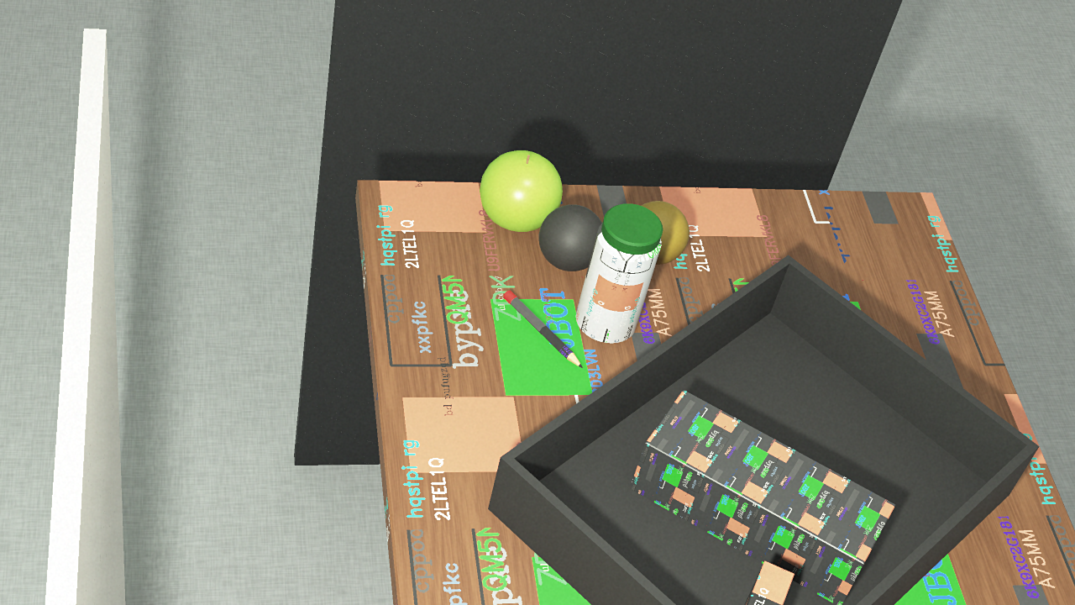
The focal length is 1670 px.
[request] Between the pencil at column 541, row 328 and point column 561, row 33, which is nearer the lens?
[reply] The pencil at column 541, row 328, I think.
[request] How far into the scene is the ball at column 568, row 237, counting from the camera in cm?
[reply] Estimated at 163 cm.
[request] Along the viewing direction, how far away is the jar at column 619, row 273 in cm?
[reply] It's 154 cm away.
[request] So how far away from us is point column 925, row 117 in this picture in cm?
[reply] 328 cm from the camera.
